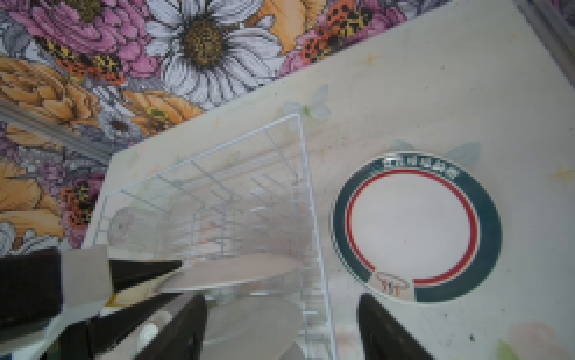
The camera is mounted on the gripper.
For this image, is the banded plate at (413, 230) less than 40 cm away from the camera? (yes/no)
Yes
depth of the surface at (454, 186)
~24.5 cm
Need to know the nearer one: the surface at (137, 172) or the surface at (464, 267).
The surface at (464, 267)
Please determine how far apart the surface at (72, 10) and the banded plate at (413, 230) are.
~68.3 cm
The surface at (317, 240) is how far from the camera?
~20.1 cm
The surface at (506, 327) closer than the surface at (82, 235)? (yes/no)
Yes
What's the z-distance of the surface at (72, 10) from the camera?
~38.2 cm
